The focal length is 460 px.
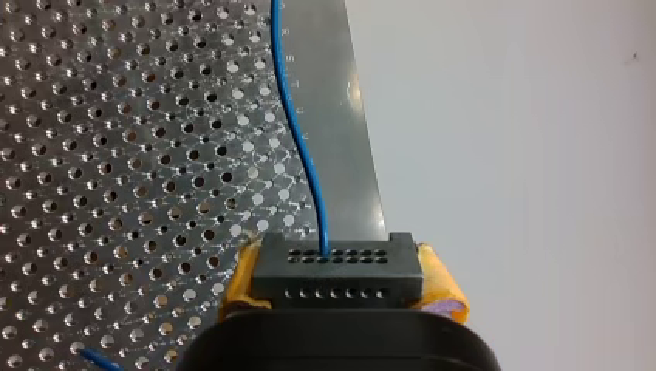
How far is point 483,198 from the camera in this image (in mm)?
388

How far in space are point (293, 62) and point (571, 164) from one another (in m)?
0.252

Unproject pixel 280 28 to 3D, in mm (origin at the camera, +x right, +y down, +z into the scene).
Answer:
(-37, -127, 348)

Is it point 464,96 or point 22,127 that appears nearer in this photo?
point 22,127

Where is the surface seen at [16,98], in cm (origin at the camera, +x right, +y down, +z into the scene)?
(-21.4, -6.9, 31.9)

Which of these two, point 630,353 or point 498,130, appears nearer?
point 498,130

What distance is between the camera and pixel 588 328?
407 mm

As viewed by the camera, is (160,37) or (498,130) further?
(498,130)

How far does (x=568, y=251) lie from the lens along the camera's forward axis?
1.318 ft

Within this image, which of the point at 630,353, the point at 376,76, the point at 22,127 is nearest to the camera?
the point at 22,127

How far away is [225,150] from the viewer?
1.129 feet

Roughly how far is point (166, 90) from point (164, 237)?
0.106 meters

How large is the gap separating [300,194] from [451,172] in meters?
0.127

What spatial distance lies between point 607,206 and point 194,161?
1.150 ft

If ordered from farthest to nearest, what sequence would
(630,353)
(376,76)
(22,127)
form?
1. (630,353)
2. (376,76)
3. (22,127)

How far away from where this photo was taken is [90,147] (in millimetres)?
326

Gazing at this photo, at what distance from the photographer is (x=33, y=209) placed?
1.048ft

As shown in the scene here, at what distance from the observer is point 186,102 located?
1.118 ft

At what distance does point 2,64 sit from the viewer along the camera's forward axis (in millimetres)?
318

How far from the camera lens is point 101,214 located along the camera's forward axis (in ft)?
1.081

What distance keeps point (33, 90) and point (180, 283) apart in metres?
0.167

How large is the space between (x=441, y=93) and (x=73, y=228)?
0.969ft

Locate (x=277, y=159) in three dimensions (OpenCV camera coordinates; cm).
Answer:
(-3.9, -2.9, 34.6)
